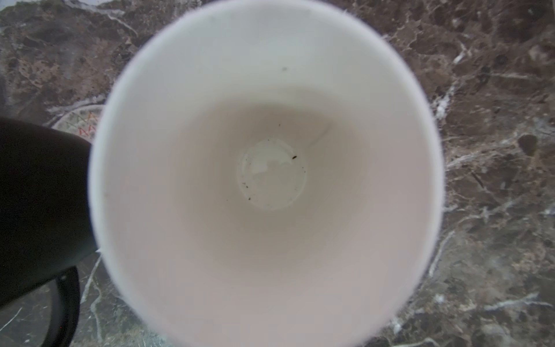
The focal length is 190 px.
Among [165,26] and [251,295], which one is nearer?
[251,295]

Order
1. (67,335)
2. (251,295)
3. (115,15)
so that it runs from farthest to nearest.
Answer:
1. (115,15)
2. (67,335)
3. (251,295)

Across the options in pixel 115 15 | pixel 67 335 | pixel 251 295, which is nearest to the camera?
pixel 251 295

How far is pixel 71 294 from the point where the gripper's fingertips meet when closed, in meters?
0.120

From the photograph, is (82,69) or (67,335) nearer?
(67,335)

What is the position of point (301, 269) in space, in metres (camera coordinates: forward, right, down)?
(0.076, 0.010, 0.035)

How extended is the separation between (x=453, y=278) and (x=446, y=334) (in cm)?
4.6

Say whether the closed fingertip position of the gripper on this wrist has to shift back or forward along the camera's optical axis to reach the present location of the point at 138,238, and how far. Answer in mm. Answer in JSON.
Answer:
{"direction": "back", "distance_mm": 43}

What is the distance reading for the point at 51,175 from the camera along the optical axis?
8.4 centimetres

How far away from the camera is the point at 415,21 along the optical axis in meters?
0.155

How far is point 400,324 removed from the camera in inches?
6.57

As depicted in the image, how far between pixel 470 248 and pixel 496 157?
7.4 cm

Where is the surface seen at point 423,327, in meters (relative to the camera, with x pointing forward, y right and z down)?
(0.167, 0.127, 0.125)

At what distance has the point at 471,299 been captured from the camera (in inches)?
6.57

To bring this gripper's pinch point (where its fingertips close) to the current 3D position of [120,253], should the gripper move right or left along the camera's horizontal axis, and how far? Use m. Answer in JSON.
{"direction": "left", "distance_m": 0.035}

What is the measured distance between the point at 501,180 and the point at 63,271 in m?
0.310

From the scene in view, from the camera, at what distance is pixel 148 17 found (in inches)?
5.98

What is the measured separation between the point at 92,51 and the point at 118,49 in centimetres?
2.0

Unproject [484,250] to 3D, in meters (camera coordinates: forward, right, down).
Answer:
(0.165, 0.177, 0.061)

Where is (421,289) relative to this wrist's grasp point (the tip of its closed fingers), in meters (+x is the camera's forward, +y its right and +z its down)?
(0.071, 0.125, 0.043)

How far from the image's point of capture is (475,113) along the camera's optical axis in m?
0.159

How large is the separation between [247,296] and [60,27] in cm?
23.0

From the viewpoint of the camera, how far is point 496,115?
16.0cm

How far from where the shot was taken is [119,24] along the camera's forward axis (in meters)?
0.152

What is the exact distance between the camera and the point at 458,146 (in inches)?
6.32

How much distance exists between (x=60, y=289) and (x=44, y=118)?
126 mm

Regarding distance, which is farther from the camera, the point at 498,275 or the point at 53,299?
the point at 498,275
